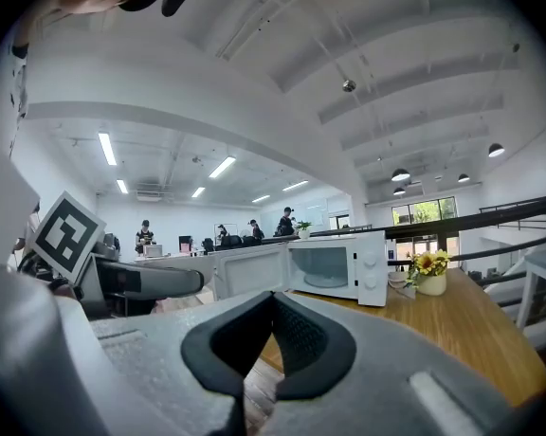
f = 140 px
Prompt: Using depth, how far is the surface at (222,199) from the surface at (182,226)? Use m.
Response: I'd say 1.889 metres.

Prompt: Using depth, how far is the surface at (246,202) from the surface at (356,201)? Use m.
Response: I'd say 4.376 metres.

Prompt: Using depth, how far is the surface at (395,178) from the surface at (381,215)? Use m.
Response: I'd say 2.467 metres.

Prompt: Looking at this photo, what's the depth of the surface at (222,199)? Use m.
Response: I'd estimate 5.705 metres.

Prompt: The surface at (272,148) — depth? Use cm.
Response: 183.2 centimetres, roughly.

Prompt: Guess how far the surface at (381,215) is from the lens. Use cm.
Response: Depth: 496.3 centimetres.

